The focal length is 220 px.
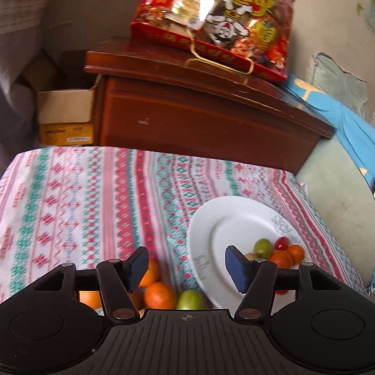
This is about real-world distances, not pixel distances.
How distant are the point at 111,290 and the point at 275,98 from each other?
347mm

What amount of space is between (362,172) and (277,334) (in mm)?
435

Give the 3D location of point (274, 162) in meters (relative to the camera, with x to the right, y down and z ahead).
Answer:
(0.187, -0.054, 0.439)

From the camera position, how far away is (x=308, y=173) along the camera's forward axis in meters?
0.468

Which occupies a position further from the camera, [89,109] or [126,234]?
[89,109]

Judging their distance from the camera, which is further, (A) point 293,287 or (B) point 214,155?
(B) point 214,155

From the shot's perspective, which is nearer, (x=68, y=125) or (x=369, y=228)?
(x=369, y=228)

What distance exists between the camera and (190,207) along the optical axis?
30.2 centimetres

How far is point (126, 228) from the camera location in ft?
0.819

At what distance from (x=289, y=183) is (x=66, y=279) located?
0.481m

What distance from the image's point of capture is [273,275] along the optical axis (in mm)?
83

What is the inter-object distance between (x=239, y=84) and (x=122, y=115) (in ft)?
0.578

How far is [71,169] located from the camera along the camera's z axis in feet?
0.912

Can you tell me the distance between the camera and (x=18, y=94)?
0.285 metres

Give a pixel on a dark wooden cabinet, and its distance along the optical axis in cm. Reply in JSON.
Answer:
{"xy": [204, 127], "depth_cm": 34.0}

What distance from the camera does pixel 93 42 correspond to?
1.656ft

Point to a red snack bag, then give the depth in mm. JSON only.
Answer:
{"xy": [216, 34], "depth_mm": 394}

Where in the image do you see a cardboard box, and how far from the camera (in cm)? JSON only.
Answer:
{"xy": [64, 115], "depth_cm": 37.5}

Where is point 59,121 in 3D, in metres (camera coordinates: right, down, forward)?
(-0.268, -0.142, 0.379)

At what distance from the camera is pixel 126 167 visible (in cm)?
31.6
